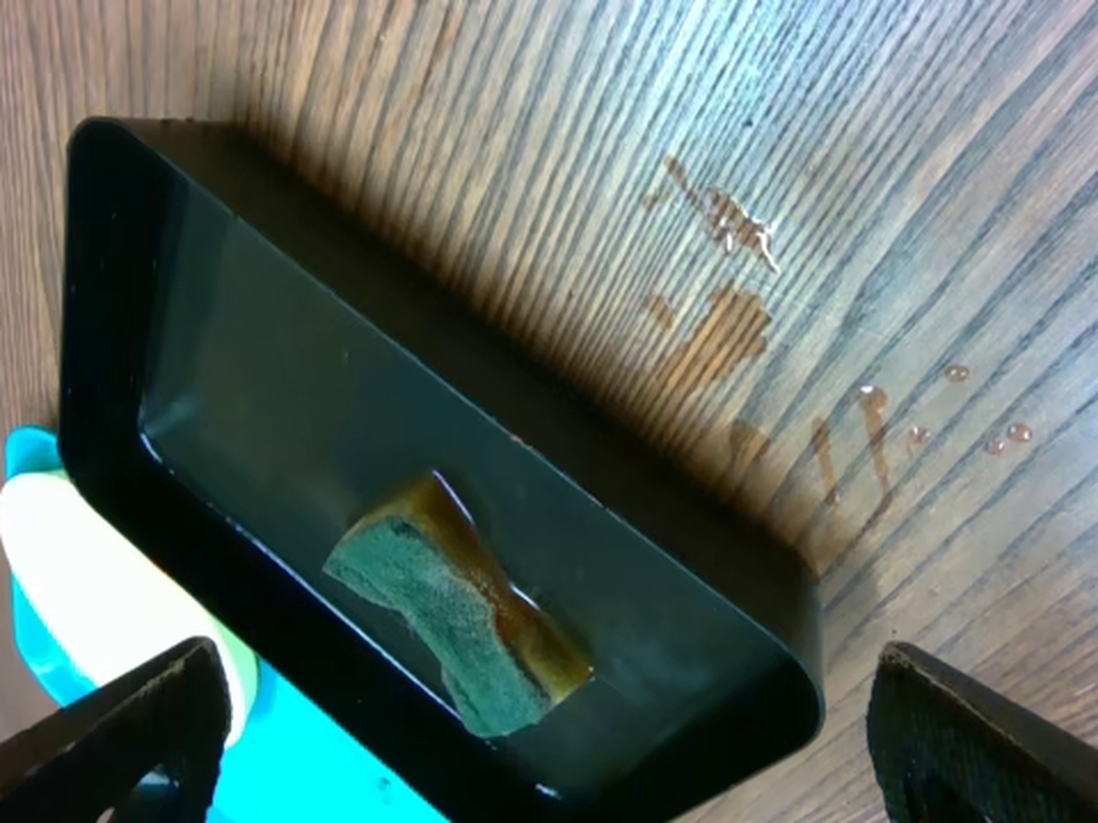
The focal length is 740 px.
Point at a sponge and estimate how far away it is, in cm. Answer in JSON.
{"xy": [410, 561], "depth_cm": 25.5}
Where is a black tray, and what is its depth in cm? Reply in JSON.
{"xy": [284, 376], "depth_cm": 27.4}
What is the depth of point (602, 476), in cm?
19.8
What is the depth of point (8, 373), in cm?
38.9
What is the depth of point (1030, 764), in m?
0.065
